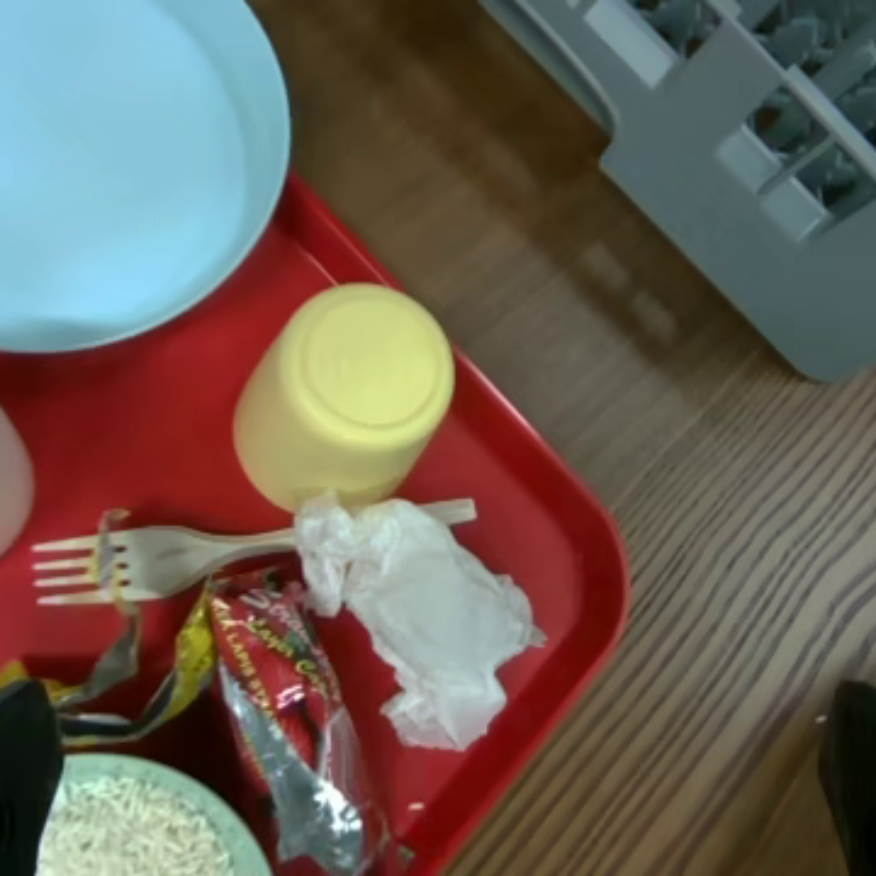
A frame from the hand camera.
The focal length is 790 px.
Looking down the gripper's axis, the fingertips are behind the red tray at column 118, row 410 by 20.5 cm.
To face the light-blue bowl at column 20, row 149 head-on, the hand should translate 16.7 cm to the left and 3.9 cm up.
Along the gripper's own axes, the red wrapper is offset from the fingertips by 4.9 cm to the left, 12.9 cm down and 11.8 cm forward.
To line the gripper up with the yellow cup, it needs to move 3.1 cm to the left.
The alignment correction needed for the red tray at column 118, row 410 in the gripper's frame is 12.6 cm to the left and 5.0 cm down.
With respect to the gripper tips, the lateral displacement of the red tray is 12.6 cm to the left.
